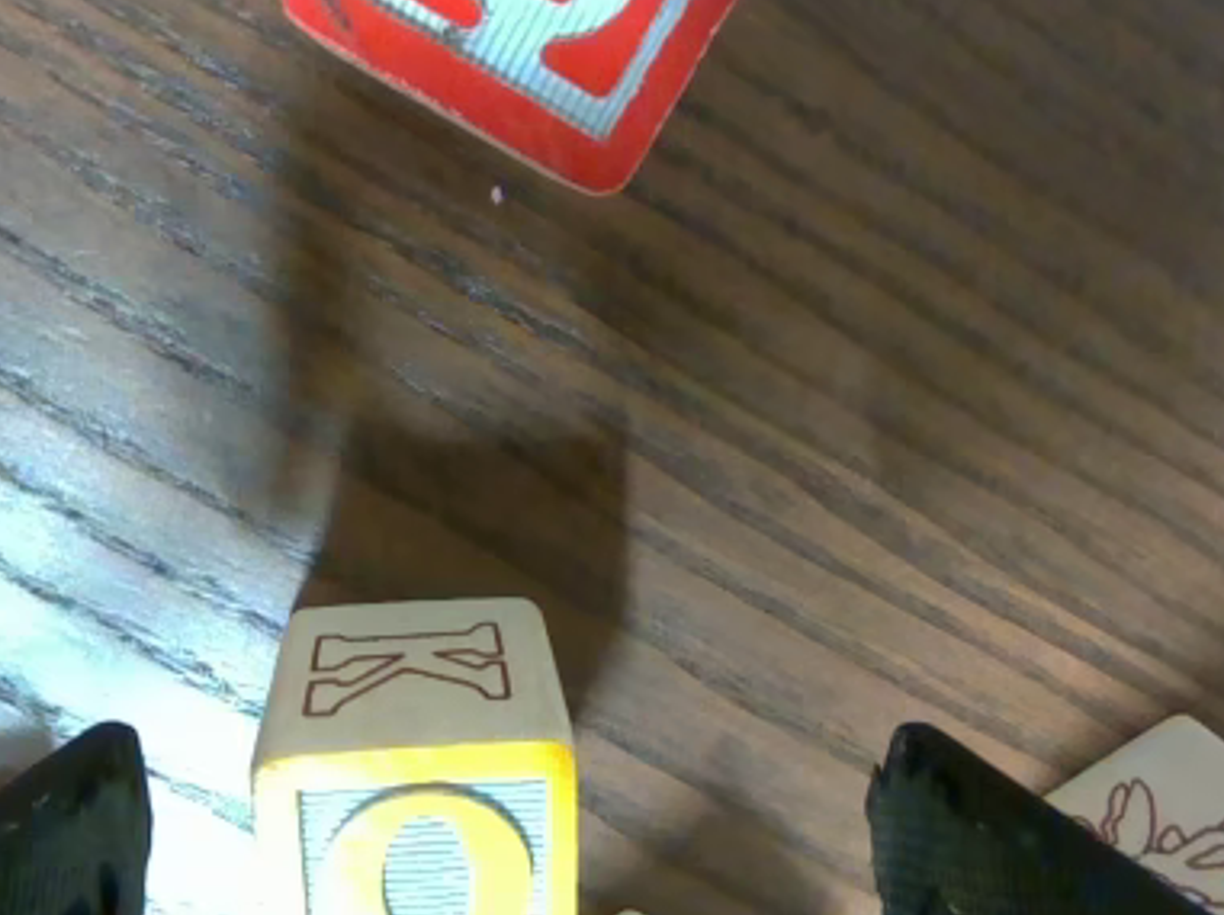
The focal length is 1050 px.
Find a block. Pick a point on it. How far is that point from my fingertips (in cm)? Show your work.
Where the fingertips would meet: pixel (491, 789), depth ≈ 9.5 cm
Block: pixel (412, 759), depth ≈ 9.3 cm
Ahead = object depth - fingertip depth = 9.3 - 9.5 = -0.2 cm
Right of the fingertips ≈ -0.7 cm
Down from the fingertips ≈ -0.3 cm
Straight-line distance = √(ahead² + right² + down²) = √((-0.2)² + (-0.7)² + (-0.3)²) = 0.8 cm
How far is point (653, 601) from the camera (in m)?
0.12
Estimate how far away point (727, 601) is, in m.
0.12
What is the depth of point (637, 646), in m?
0.13
